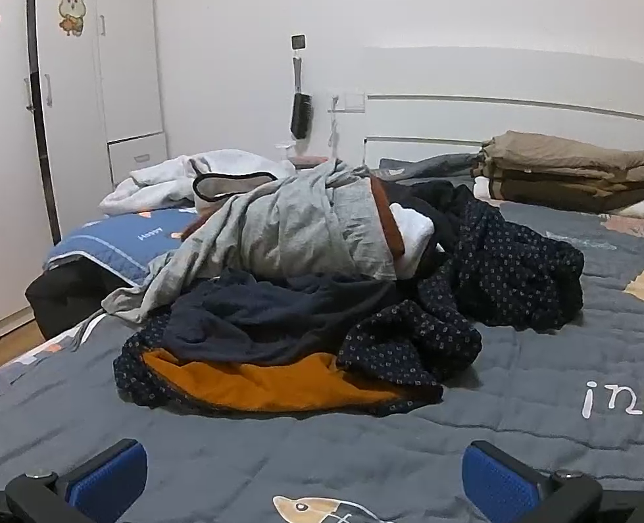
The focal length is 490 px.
Which object has the greater depth, the spot at [485, 353] or the spot at [369, 131]? the spot at [369, 131]
From the camera, how far is the spot at [569, 335]? [meters] Roughly is fine. 0.6 metres
What's the 3D distance the spot at [11, 280] to the spot at [569, 335]? [meters] Roughly is fine. 1.9 metres
For this image, is the spot at [11, 280] less than 0.9 metres away from the camera? Return a boolean. false
Work out how far the spot at [369, 131] is from the spot at [446, 43]. [meters] Roughly is fine. 0.5 metres
If I'm looking through this camera, how far away is the spot at [78, 305]? [meters] Roughly is fine. 1.0 metres
Find the distance between the spot at [446, 43] and the camera. [meters] Roughly is fine. 1.7 metres
quick q: the spot at [410, 74] under 1.1 metres from the cam? Return a boolean. false
